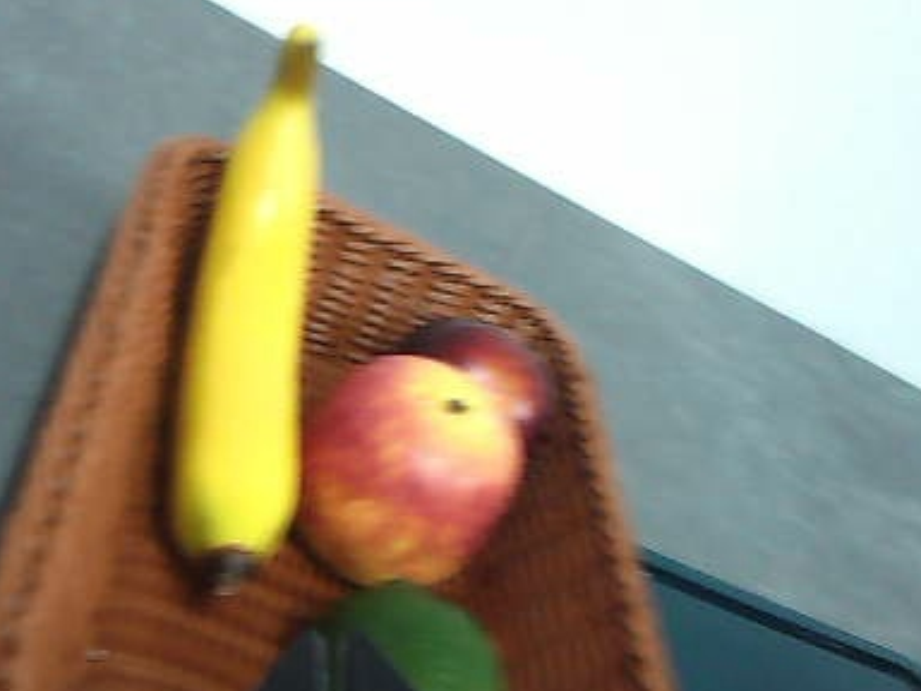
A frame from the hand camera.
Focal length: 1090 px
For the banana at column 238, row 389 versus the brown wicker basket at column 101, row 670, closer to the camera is the brown wicker basket.
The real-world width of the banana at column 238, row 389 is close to 37 mm.
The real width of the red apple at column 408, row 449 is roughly 76 mm.
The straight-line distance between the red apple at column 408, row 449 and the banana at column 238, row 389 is 56 mm.
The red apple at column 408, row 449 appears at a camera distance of 325 mm.
